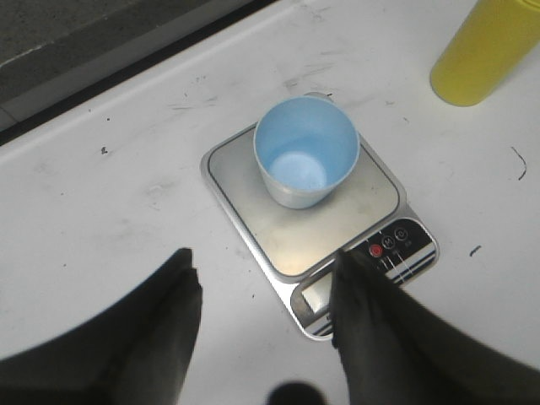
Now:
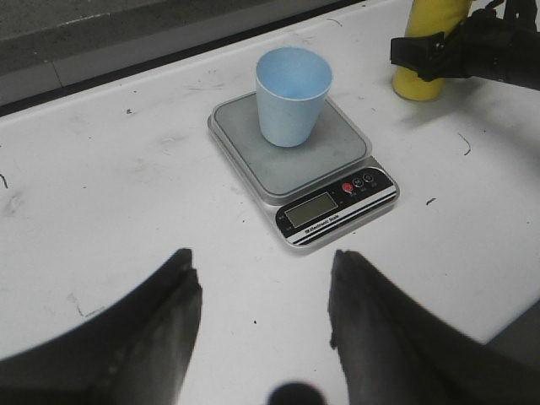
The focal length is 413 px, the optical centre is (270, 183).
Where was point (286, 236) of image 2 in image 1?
[304, 326]
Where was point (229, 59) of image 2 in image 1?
[221, 56]
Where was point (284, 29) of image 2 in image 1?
out of view
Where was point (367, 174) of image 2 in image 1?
[400, 228]
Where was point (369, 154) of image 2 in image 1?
[402, 204]
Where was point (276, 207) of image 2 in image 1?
[291, 286]
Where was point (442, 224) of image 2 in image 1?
[488, 283]
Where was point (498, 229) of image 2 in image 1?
out of view
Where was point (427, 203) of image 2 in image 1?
[470, 254]
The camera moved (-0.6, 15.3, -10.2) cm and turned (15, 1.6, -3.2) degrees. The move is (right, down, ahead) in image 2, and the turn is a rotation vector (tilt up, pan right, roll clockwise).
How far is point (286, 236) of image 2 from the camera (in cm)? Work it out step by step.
Same point in image 1: (304, 326)
Lens distortion: small
Without the rotation = (304, 326) rotated by (-15, -1.6, 3.2) degrees = (284, 464)
Parallax in y = 464 - 236 = 228 px
Pixels from centre = 464 - 183 = 281 px
Depth = (focal length * move down - pixels from centre * move ahead) / parallax = (413 * 15.3 - 281 * (-10.2)) / 228 = (6318.9 - (-2866.2)) / 228 = 9185.1 / 228 = 40.3 cm
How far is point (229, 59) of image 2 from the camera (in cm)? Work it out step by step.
Same point in image 1: (221, 56)
Lens distortion: small
Without the rotation = (221, 56) rotated by (-15, -1.6, 3.2) degrees = (216, 165)
Parallax in y = 165 - 59 = 106 px
Pixels from centre = 165 - 183 = -18 px
Depth = (focal length * move down - pixels from centre * move ahead) / parallax = (413 * 15.3 - (-18) * (-10.2)) / 106 = (6318.9 - 183.6) / 106 = 6135.3 / 106 = 57.9 cm
